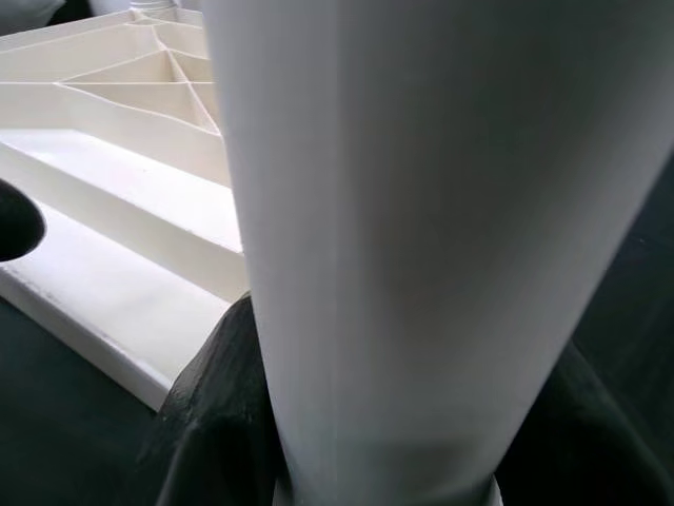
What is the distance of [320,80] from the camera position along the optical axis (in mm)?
44

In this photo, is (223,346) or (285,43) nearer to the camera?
(285,43)

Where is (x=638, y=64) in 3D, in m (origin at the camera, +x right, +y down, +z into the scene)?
(0.028, -0.017, 0.040)

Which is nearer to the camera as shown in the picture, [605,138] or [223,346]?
[605,138]

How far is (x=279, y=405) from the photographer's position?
0.194ft

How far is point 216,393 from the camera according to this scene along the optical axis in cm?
5.8

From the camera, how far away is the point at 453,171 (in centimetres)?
4.4

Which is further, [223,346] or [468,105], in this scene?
[223,346]

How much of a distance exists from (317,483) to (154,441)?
0.076 feet

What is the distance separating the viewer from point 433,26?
38 mm

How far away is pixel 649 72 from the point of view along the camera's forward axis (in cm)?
4.0

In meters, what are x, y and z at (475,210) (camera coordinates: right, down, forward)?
(0.015, -0.004, 0.046)

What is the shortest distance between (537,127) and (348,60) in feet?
0.065

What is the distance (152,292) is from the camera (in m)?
0.196

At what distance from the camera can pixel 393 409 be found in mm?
52

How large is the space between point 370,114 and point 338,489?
0.050 m

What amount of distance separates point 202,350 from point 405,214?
0.039m

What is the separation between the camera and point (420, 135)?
0.141 ft

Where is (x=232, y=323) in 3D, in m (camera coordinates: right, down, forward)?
(-0.017, 0.012, 0.067)
